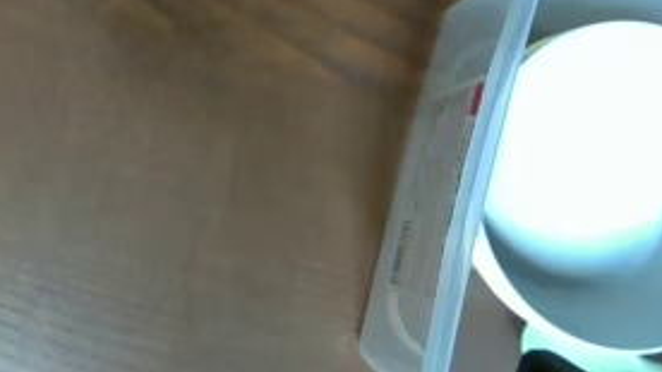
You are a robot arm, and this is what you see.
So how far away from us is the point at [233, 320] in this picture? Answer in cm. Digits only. 33.1
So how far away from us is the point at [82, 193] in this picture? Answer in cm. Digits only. 31.2
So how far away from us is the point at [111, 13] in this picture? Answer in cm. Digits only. 31.5
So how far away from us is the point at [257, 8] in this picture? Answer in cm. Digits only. 33.2
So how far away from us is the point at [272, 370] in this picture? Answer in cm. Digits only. 33.6
